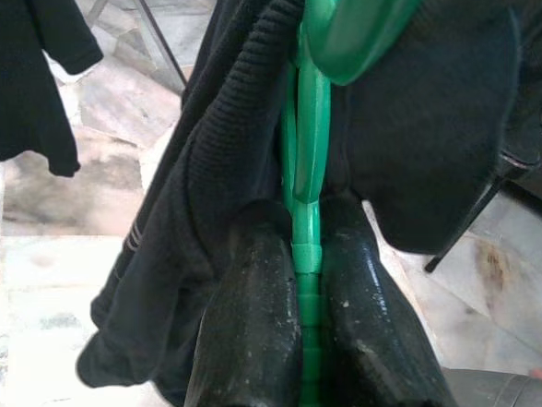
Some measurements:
pixel x=169, y=312–the green bar at x=307, y=168 distance: 9.3 centimetres
the green bar at x=307, y=168 distance from viewpoint: 8.3 centimetres
pixel x=378, y=214 distance from pixel x=96, y=209: 87.7 centimetres
pixel x=316, y=181 z-depth: 8.5 centimetres
depth of pixel x=455, y=337: 96.7 centimetres
